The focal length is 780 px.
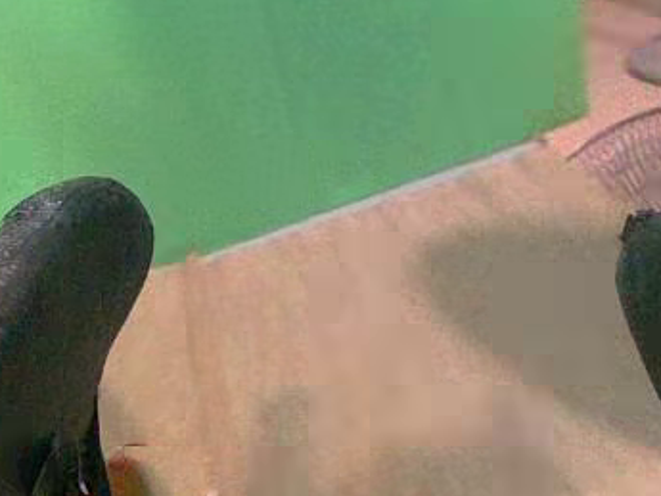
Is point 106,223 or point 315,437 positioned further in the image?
point 315,437

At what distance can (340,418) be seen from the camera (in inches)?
12.52

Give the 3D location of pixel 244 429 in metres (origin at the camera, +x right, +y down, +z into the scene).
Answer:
(-0.035, 0.073, 0.325)

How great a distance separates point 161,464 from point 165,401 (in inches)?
1.44

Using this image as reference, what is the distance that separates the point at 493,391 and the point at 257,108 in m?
0.186

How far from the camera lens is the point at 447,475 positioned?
0.284 metres

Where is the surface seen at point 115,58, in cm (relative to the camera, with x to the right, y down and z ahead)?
(-10.4, -9.1, 36.9)

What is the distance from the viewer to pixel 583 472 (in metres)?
0.272

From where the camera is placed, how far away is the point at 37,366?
0.071 m

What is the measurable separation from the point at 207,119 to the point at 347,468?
0.191m

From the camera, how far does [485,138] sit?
447mm

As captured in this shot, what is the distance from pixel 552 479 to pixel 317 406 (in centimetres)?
9.7

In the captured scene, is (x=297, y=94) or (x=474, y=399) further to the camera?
(x=297, y=94)

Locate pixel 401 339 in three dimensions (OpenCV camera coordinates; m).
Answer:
(0.031, 0.040, 0.350)

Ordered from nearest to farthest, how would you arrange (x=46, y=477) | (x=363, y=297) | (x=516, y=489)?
(x=46, y=477) < (x=516, y=489) < (x=363, y=297)

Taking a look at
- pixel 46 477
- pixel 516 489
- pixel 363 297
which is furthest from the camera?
pixel 363 297

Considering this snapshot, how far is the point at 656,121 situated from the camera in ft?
2.774

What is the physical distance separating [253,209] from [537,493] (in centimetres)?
22.1

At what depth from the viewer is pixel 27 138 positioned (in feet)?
1.241

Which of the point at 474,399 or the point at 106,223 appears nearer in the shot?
the point at 106,223

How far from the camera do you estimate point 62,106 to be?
0.375 meters

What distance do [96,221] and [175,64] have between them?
307 millimetres

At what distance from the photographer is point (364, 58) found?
401 mm
